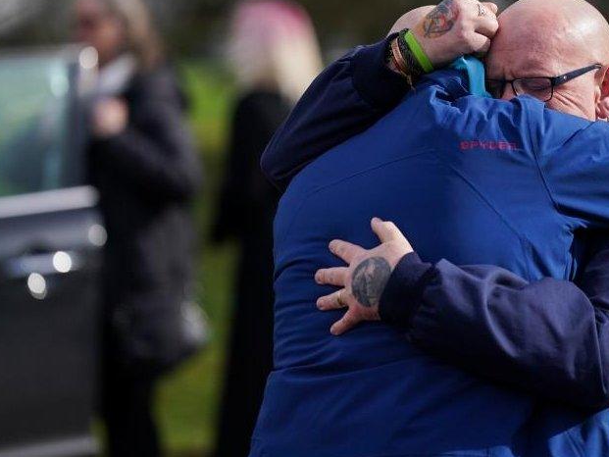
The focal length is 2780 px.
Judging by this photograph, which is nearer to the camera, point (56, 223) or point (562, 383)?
point (562, 383)

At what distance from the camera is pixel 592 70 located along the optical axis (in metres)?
4.25

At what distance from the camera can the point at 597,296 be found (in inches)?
157

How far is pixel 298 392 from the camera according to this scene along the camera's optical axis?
13.6 feet

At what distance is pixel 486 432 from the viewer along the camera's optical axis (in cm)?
390

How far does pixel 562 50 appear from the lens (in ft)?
13.8

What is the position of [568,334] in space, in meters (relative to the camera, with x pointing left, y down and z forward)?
(-0.37, 0.15, 3.88)

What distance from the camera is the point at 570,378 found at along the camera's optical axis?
3872mm

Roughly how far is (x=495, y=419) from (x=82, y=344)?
16.4 feet

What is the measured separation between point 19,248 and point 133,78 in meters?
1.51

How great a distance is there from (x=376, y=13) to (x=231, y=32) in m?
16.0

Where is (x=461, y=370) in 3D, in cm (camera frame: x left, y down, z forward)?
(-22, 20, 395)

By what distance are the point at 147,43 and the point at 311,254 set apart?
614cm

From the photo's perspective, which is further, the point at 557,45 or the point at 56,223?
the point at 56,223

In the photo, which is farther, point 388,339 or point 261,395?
point 261,395

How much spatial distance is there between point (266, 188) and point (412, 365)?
5.19 meters

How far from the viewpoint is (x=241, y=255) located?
9.47m

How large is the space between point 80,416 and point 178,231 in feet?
3.97

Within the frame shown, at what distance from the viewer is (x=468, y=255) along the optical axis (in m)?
3.98

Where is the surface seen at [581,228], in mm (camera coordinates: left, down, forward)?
(-403, 1, 4048)

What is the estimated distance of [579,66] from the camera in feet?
13.9
